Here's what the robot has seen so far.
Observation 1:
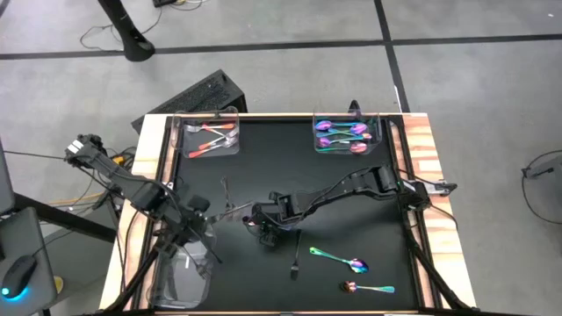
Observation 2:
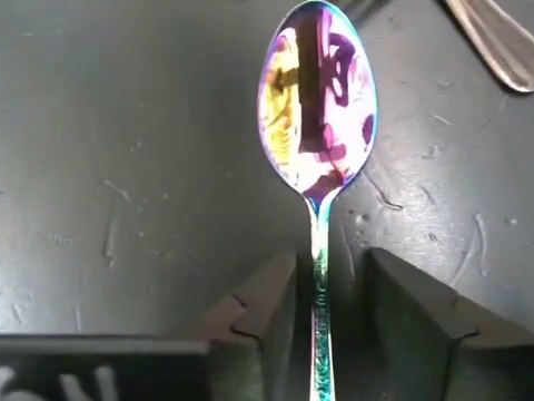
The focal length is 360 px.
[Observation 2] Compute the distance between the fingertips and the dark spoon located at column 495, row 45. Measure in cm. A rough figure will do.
7 cm
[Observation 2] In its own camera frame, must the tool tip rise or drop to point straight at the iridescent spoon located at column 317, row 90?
up
